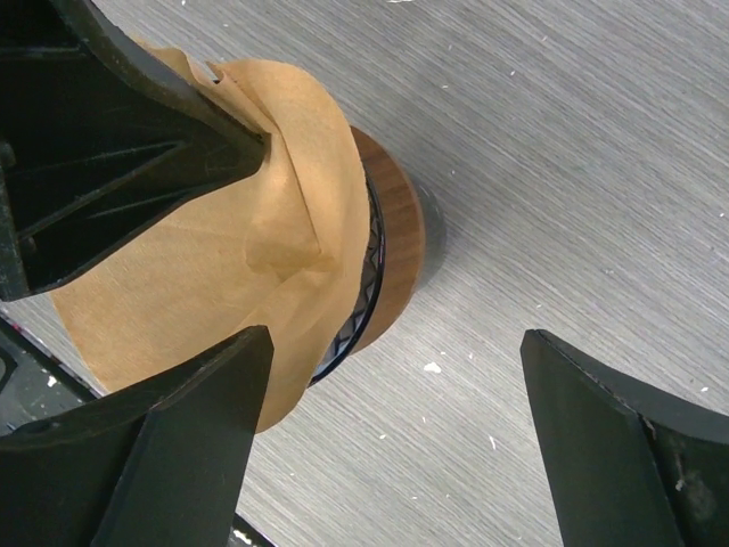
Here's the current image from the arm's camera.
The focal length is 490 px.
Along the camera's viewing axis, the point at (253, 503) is 0.382 metres out.
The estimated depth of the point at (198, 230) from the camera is 0.168 metres.
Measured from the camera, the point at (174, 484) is 0.092 metres away.
